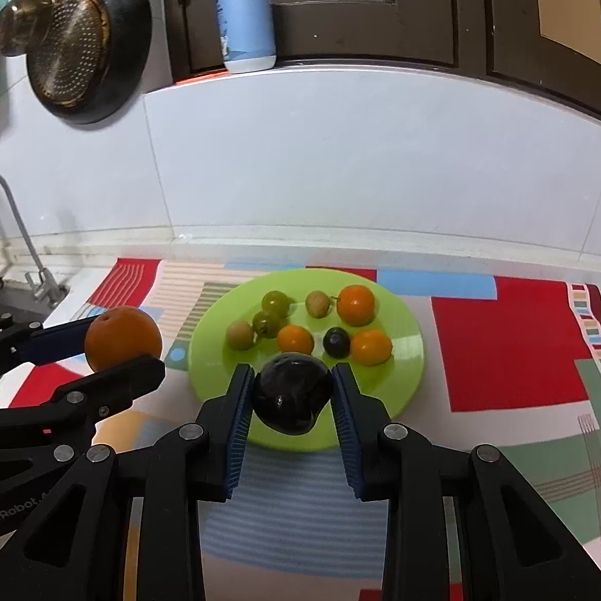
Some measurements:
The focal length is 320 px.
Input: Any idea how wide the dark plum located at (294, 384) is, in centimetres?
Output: 2.5 centimetres.
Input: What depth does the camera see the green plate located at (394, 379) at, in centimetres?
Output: 25.1 centimetres.
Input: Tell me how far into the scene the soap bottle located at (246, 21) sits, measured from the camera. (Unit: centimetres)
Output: 24.0 centimetres.
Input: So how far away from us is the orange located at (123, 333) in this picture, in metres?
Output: 0.132 metres.
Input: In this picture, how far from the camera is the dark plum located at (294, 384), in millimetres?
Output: 104 millimetres.
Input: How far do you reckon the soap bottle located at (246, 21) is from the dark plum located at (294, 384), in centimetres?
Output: 34.3 centimetres.
